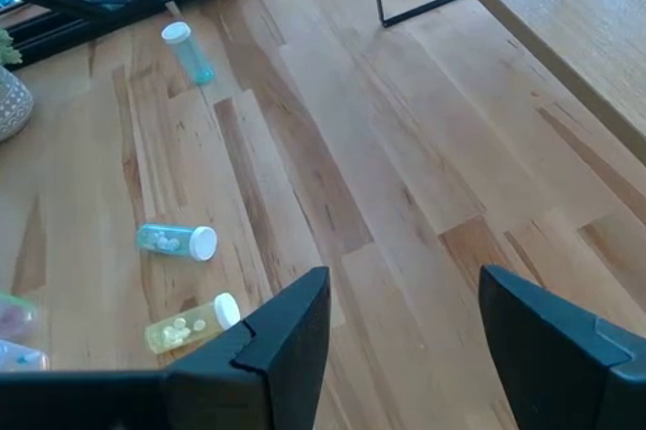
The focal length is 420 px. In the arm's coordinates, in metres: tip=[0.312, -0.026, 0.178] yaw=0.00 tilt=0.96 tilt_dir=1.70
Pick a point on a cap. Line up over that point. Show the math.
Cap: pixel (204, 237)
Going straight down, the gripper lands at: (444, 406)
Error right in the image ≈ -0.177 m
Error up in the image ≈ 0.124 m
Image right, in the arm's axes = (cos(yaw), sin(yaw)) = (cos(0.00), sin(0.00)) = (1.000, 0.000)
Image up, in the arm's axes = (-sin(yaw), cos(yaw)) = (0.000, 1.000)
Move = error right × image right + error up × image up = -0.177 × (1.000, 0.000) + 0.124 × (0.000, 1.000) = (-0.177, 0.124) m
Target = tip + move = (0.312, -0.026) + (-0.177, 0.124) = (0.135, 0.098) m
Distance to move = √((-0.177)² + 0.124²) = 0.216 m
Already lined up (within 0.02 m)? 0.216 ≥ 0.02, so no
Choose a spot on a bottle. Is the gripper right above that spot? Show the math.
Bottle: pixel (208, 319)
Going straight down, the gripper lands at: (444, 406)
Error right in the image ≈ -0.165 m
Error up in the image ≈ 0.060 m
Image right, in the arm's axes = (cos(yaw), sin(yaw)) = (cos(0.00), sin(0.00)) = (1.000, 0.000)
Image up, in the arm's axes = (-sin(yaw), cos(yaw)) = (0.000, 1.000)
Move = error right × image right + error up × image up = -0.165 × (1.000, 0.000) + 0.060 × (0.000, 1.000) = (-0.165, 0.060) m
Target = tip + move = (0.312, -0.026) + (-0.165, 0.060) = (0.147, 0.034) m
Distance to move = √((-0.165)² + 0.060²) = 0.176 m
Lined up (within 0.02 m)? 0.176 ≥ 0.02, so no
